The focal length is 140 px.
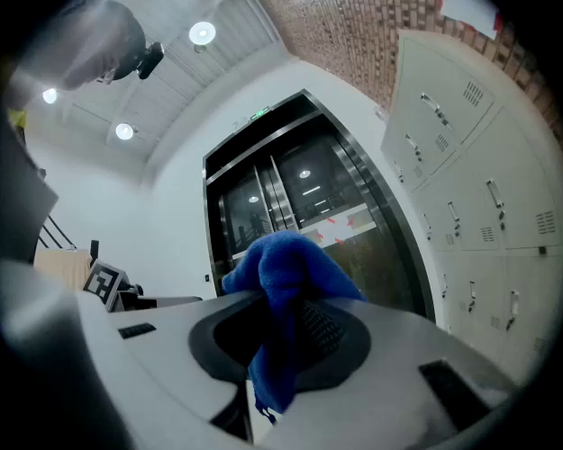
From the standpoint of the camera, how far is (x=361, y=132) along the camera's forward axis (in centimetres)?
102.1

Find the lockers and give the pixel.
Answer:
(479,182)

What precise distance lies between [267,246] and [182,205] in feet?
8.589

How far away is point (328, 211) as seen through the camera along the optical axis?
1246 mm

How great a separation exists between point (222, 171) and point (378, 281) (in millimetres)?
2117

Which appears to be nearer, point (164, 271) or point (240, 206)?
point (240, 206)

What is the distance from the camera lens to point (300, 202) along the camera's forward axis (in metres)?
1.366

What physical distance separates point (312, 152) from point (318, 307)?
1.616 metres

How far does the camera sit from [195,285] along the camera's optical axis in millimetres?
1733

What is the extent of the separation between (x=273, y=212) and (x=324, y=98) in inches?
61.67

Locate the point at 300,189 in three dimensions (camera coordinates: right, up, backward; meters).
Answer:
(0.198, 0.373, -1.389)

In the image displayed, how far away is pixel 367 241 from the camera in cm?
106.8

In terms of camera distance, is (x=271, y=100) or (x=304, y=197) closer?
(x=304, y=197)

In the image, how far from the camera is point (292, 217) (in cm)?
135.3

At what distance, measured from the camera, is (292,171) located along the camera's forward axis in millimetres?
1457

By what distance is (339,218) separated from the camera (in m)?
1.198

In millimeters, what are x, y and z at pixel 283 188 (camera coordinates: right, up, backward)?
(19, 395, -1439)

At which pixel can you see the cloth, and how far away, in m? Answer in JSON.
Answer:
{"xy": [286, 294], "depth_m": 0.088}
